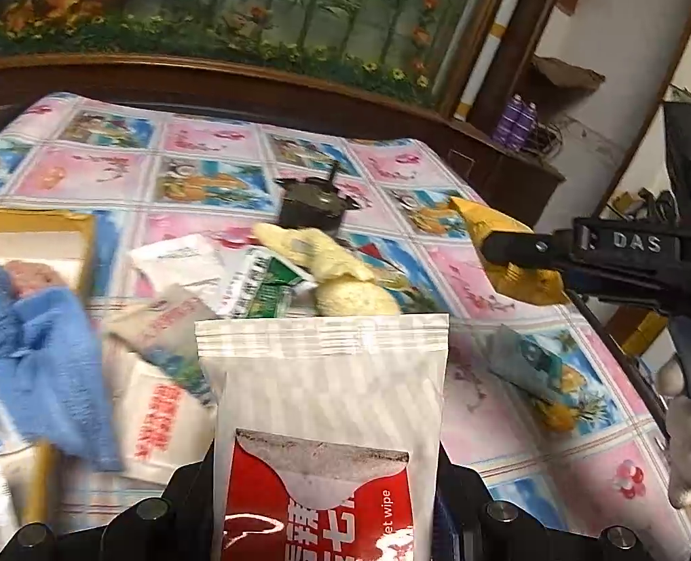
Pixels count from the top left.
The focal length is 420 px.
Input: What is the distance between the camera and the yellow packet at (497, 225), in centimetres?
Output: Depth: 24.5 cm.
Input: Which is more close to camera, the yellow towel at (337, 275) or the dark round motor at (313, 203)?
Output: Should be the yellow towel.
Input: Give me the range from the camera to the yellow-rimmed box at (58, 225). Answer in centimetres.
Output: Around 25.0 cm.
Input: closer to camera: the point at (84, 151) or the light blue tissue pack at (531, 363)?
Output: The light blue tissue pack at (531, 363) is in front.
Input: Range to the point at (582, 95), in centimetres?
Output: I'd say 151.6 cm.
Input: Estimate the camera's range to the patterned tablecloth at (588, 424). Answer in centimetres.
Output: Depth: 31.9 cm.
